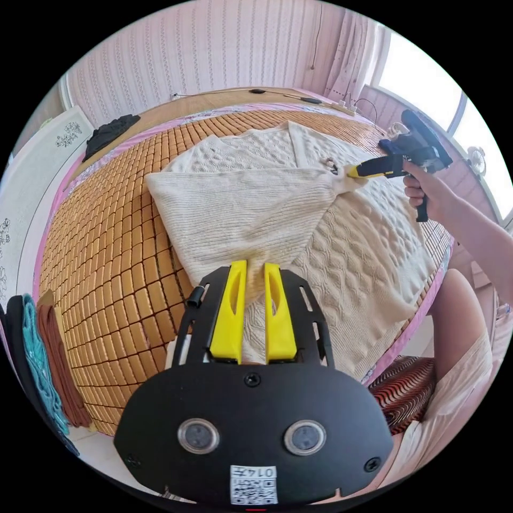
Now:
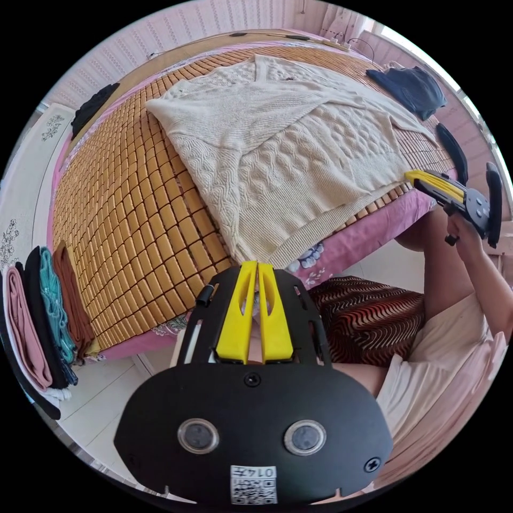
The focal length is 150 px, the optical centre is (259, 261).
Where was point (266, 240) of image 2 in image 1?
hidden
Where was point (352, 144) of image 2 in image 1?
[396, 249]
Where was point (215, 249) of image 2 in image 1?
hidden
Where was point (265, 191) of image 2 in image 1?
[336, 323]
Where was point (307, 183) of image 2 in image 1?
[370, 307]
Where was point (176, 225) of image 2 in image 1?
hidden
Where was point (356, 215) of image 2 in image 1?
[401, 328]
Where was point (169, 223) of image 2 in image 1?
hidden
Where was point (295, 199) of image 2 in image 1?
[361, 328]
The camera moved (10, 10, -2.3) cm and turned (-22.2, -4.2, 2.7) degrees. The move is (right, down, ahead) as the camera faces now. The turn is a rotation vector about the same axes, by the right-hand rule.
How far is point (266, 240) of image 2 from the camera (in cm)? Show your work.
In image 1: hidden, so can't triangulate
Estimated depth ≈ 19.5 cm
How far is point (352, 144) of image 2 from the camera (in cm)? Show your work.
In image 1: (396, 249)
Lens distortion: too large to triangulate
Estimated depth ≈ 18.5 cm
